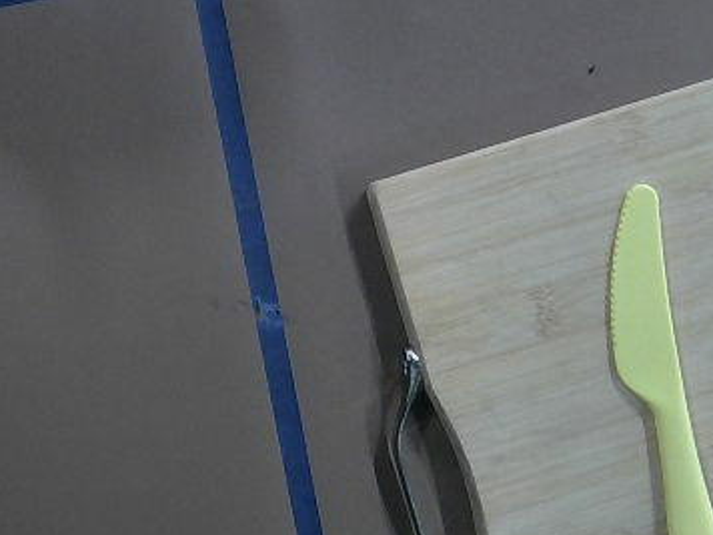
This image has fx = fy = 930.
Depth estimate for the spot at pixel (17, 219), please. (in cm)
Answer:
34 cm.
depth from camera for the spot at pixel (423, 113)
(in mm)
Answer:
357 mm.
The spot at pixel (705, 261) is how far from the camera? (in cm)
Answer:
36 cm.
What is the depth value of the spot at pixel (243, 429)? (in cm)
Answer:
35 cm.
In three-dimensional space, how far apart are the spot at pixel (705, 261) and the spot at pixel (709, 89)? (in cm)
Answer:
6 cm.
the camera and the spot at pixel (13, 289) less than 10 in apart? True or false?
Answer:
False.
